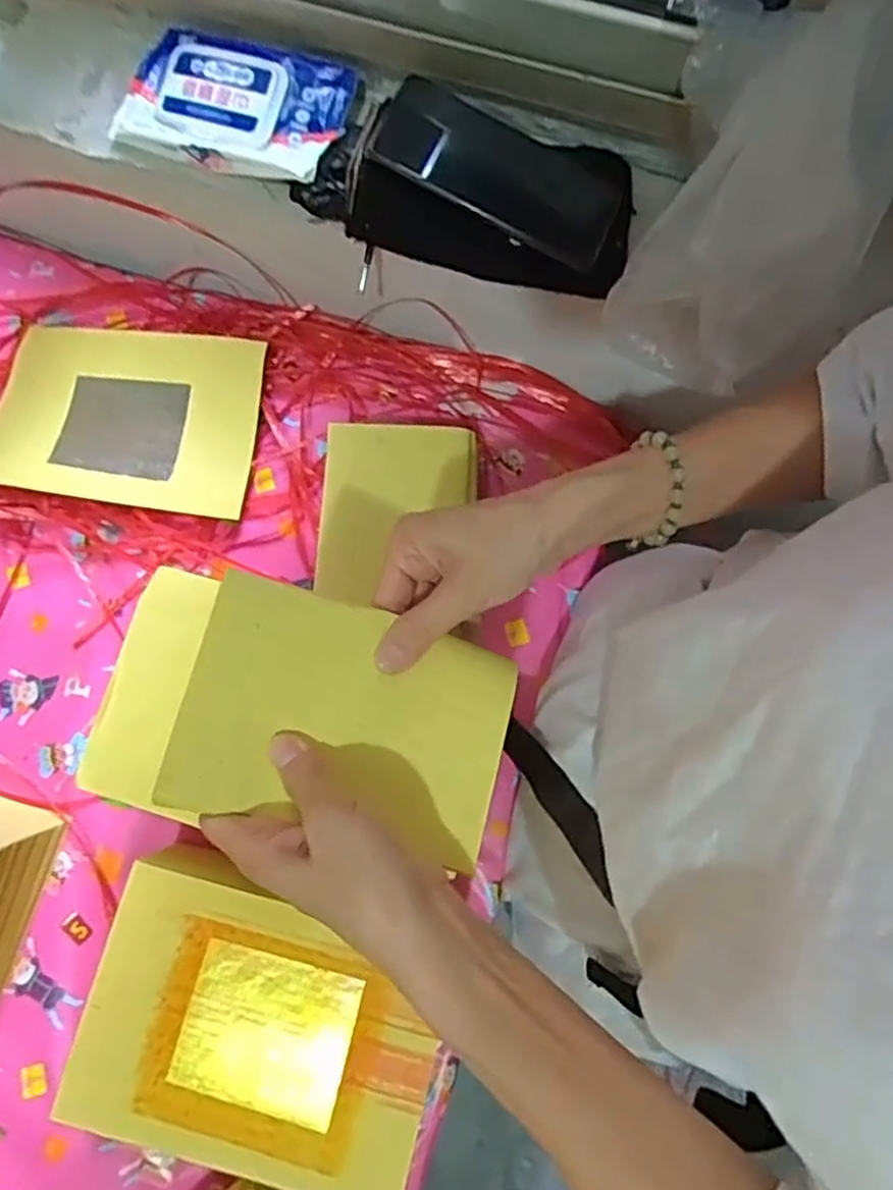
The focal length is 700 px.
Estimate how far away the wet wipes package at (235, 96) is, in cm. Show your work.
Edge pixels: (129, 84), (345, 130)
Physical span ≈ 16.1 cm
Span in the image = √((345 − 129)² + (130 − 84)²) = 221 px
Depth = focal length × physical span / span in the image = 700 × 16.1 / 221 = 51.0 cm
